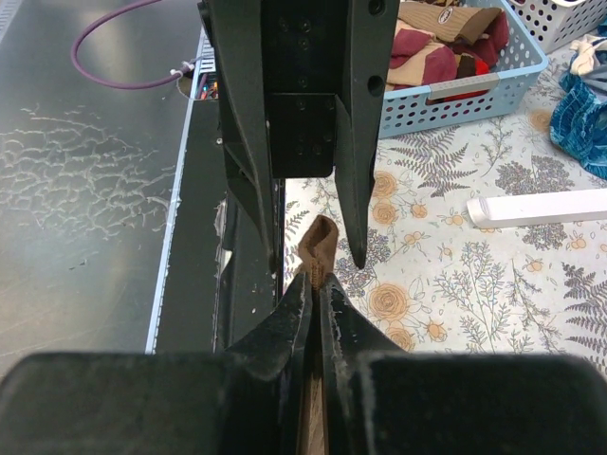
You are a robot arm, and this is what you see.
Q1. the depth at pixel column 497, row 271, in millimeters?
A1. 425 mm

Q2. Is it pixel column 237, row 34 or pixel column 501, row 104 that's farther from the camera?
A2. Pixel column 501, row 104

Q3. Straight-line distance, pixel column 497, row 168 to pixel column 336, row 200, in millimeters?
A3. 201 mm

Q4. For pixel column 125, row 100 and pixel column 227, row 87, which is farther from the camera?
A4. Pixel column 125, row 100

Q5. What's the camera depth reading for pixel column 336, row 200, in millimeters?
A5. 486 mm

Q6. Please determine how far apart pixel column 227, row 87 and pixel column 497, row 271 are. Use millimeters.
A6. 360 mm

Q7. How distant is pixel column 125, row 100 from pixel column 237, row 34, in millimeters?
A7. 491 mm

Q8. How far is pixel column 497, row 168 from me, looking through this camera, in millimeters?
A8. 488 mm

